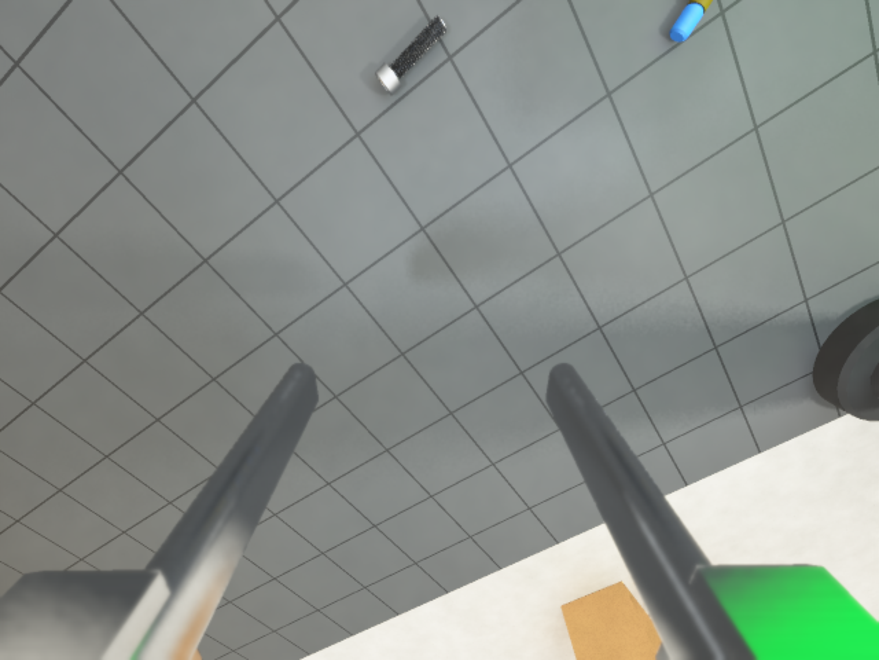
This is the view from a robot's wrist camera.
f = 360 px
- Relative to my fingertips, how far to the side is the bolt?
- Left by 0.010 meters.
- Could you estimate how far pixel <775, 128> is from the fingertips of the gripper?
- 0.235 meters.
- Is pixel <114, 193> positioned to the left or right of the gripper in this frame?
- Left.
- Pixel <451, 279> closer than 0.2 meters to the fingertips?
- Yes.
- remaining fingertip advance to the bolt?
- 0.111 meters.
